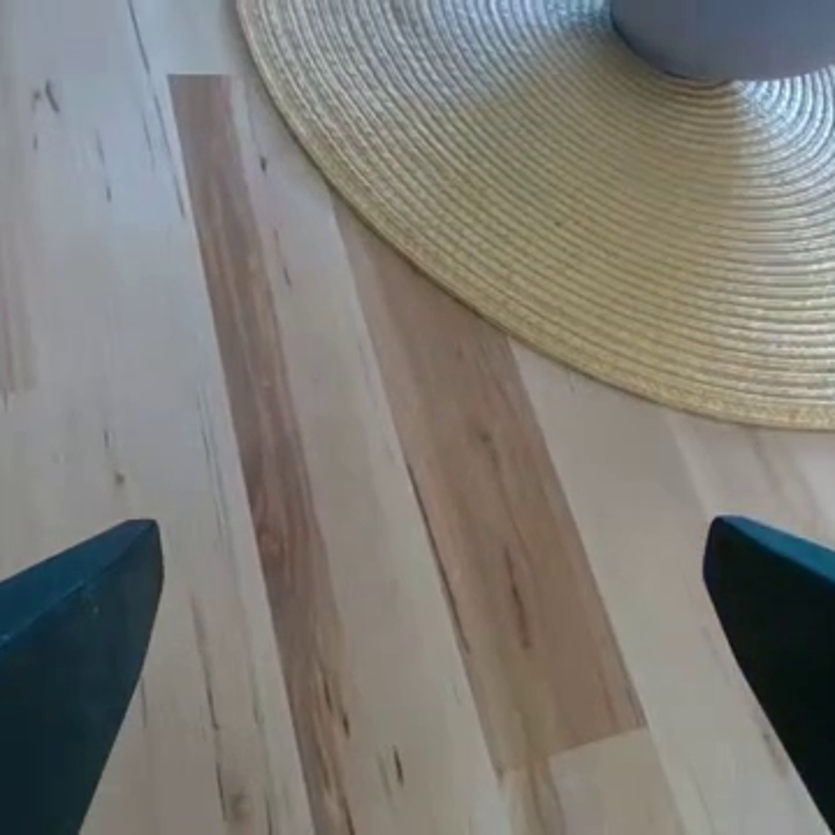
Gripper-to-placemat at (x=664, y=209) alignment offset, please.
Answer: 9.3 cm to the right, 3.1 cm up
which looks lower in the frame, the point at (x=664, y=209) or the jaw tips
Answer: the jaw tips
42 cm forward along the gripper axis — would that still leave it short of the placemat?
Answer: no
